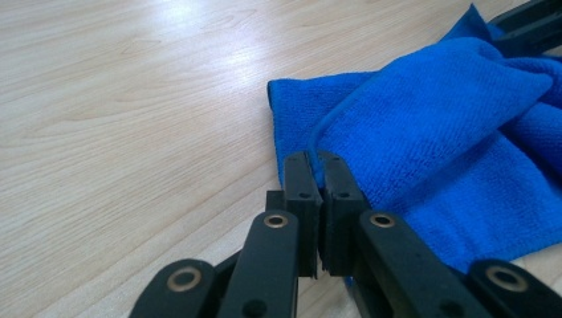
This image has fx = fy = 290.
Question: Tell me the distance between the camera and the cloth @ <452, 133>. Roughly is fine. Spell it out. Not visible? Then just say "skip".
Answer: Five inches

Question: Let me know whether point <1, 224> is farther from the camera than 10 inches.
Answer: No

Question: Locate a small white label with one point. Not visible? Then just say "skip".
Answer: skip

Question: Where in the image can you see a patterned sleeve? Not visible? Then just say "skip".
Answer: skip

